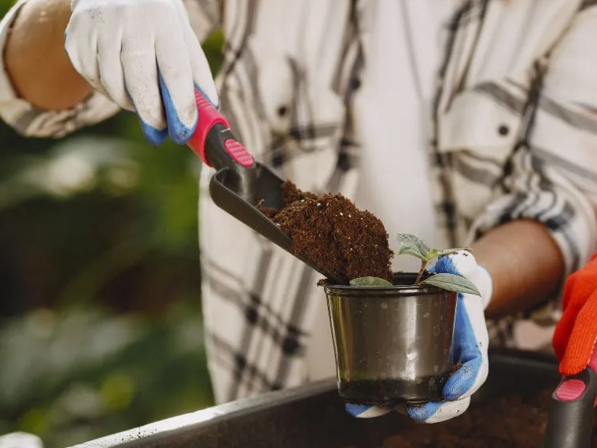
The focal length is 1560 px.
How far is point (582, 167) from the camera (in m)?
1.527
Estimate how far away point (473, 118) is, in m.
1.536
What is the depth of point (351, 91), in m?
1.561
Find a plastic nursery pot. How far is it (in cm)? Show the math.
Position in the image: (391, 340)
Edges: (361, 286), (425, 401)
Span in pixels = sqrt((425 - 361)^2 + (401 - 286)^2) = 132 px
Physical span ≈ 9.8 cm
Depth = focal length * physical span / span in pixels = 1560 * 9.8 / 132 = 115.8 cm
